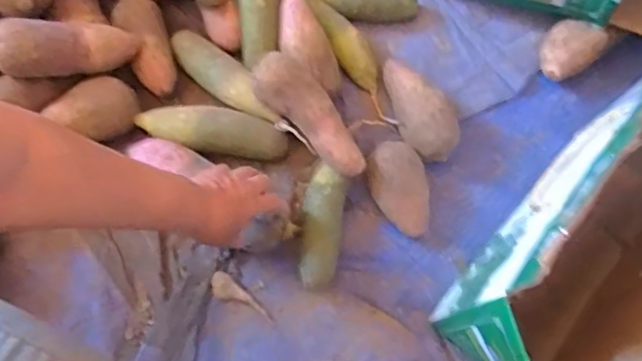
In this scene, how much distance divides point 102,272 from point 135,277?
4.0 centimetres

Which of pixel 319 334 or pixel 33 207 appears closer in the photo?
pixel 33 207

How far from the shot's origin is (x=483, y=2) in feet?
2.742

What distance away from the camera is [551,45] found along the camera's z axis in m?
0.798

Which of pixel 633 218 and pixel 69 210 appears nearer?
pixel 69 210

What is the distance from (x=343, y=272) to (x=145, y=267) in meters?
0.248

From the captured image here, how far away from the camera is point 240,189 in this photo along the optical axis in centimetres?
58.6

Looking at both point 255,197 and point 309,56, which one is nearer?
point 255,197

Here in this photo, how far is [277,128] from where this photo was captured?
75.2 centimetres

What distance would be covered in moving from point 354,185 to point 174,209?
0.323 meters

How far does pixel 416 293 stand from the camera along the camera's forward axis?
2.337 ft

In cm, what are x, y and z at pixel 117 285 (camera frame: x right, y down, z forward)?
(-25.1, 13.0, 70.7)

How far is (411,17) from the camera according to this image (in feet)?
2.718

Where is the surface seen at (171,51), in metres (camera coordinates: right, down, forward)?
(-0.204, -0.177, 0.784)

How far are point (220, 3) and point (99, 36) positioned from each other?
16.8cm

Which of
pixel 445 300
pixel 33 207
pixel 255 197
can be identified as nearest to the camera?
pixel 33 207

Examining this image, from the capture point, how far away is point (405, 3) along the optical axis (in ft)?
2.675

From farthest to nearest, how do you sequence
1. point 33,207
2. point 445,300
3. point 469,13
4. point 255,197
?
point 469,13 → point 445,300 → point 255,197 → point 33,207

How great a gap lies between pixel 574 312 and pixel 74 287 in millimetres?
595

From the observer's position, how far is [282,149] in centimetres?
75.3

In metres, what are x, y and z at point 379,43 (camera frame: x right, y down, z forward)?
(0.085, -0.197, 0.828)

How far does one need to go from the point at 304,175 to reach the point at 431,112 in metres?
0.185

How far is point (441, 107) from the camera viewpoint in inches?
29.78
